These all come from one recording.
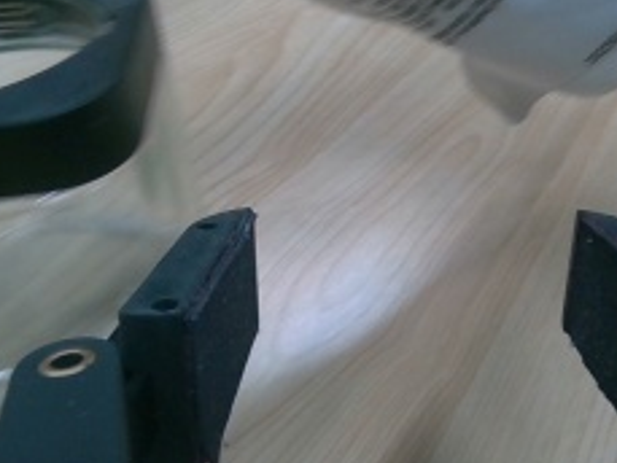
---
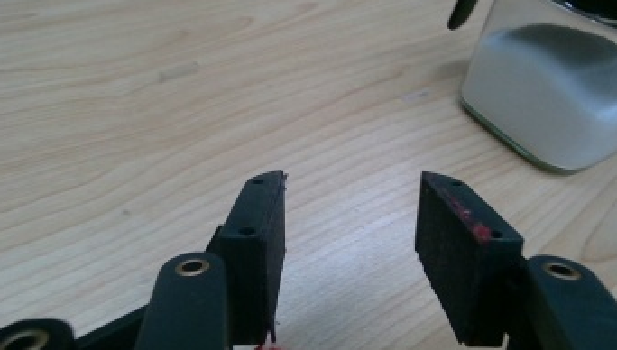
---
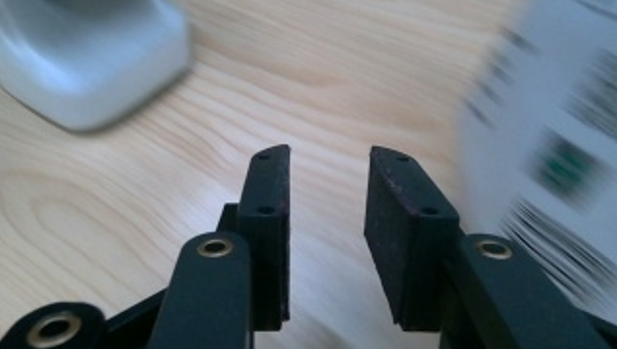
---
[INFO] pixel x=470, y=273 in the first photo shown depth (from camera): 17 centimetres
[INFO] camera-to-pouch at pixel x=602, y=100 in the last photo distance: 9 centimetres
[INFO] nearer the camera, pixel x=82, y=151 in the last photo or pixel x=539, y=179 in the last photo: Pixel x=539, y=179 in the last photo
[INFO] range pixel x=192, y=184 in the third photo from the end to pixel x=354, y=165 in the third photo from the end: 6 centimetres
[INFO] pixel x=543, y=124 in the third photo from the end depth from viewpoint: 23 centimetres
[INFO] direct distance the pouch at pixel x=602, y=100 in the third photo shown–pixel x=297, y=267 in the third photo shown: 9 centimetres
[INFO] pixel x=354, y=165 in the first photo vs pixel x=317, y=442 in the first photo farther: Pixel x=354, y=165 in the first photo
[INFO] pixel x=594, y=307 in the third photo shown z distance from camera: 10 centimetres
